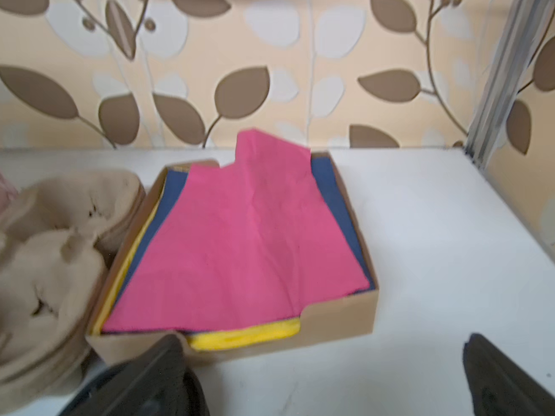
How big is the sideways gap from the hand to the pink napkin at (250, 254), and which way?
left 57 mm

remaining end effector advance to the pink napkin at (250, 254)?
128 mm

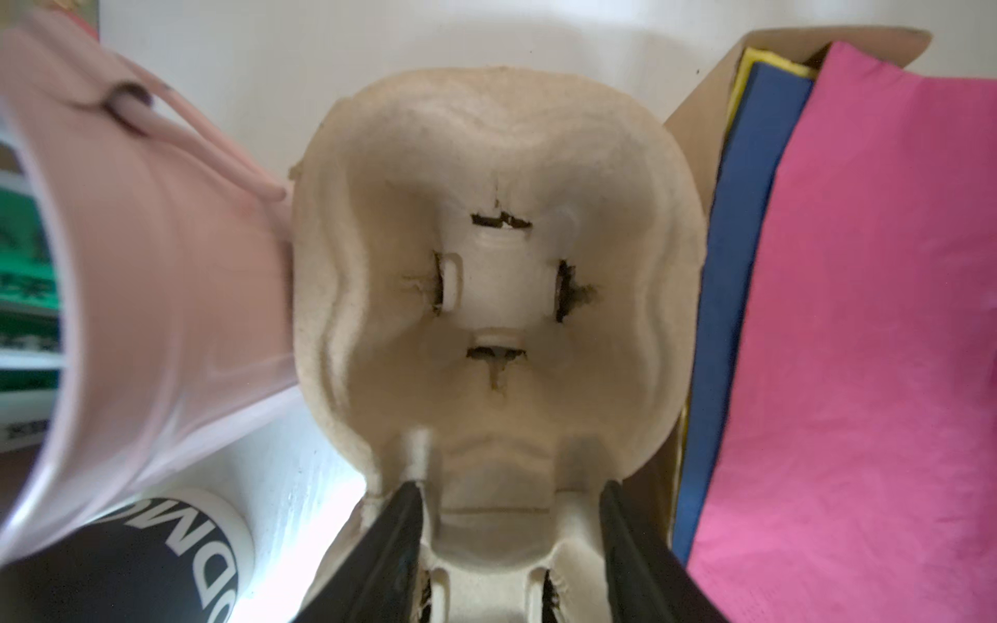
How big is the sideways gap from the hand to the pink napkin at (849, 520), and which way?
right 105 mm

remaining end effector advance to the pink napkin at (849, 520)?
6 mm

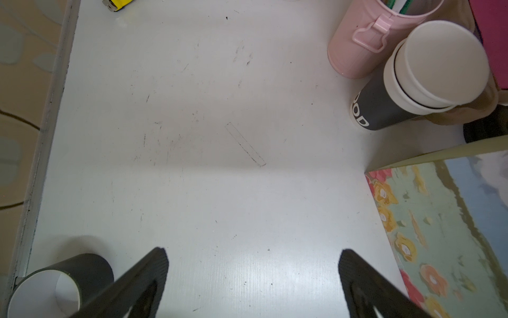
How big is the sideways gap from the hand to the pink tumbler at (373, 29), and which way?
right 155 mm

remaining end effector advance to the pink tumbler at (373, 29)?
211 mm

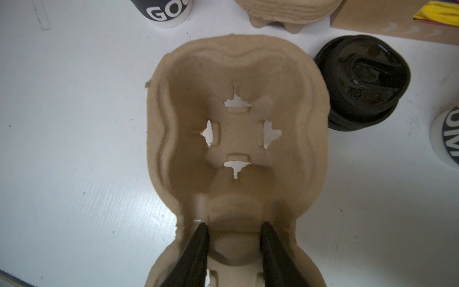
How big is the sideways gap from the hand to the black lid at (365, 71), and which way?
right 125 mm

remaining end effector advance to the black lid at (365, 71)?
102 mm

